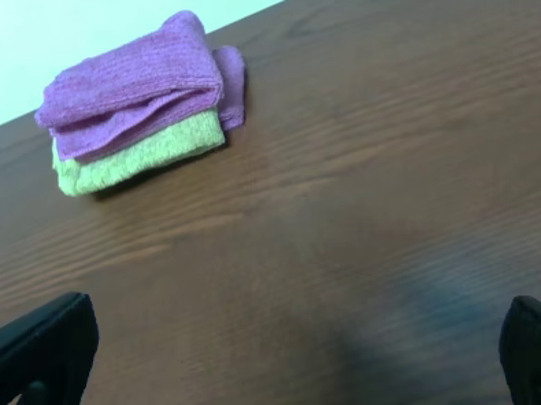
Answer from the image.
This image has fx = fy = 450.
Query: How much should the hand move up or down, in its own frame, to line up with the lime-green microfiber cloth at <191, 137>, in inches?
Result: Shift 3.0 inches down.
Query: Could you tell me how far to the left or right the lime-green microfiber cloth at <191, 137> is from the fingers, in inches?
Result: It comes to 3.4 inches left.
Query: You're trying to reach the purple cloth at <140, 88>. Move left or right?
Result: Pretty sure it's left.
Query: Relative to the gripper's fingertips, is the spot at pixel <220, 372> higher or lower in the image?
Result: The spot at pixel <220, 372> is lower in the image.
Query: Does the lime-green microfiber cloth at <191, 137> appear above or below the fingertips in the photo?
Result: The lime-green microfiber cloth at <191, 137> appears above the fingertips in the photo.
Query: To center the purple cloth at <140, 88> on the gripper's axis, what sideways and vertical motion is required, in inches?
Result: Shift 4.8 inches left and 1.3 inches down.
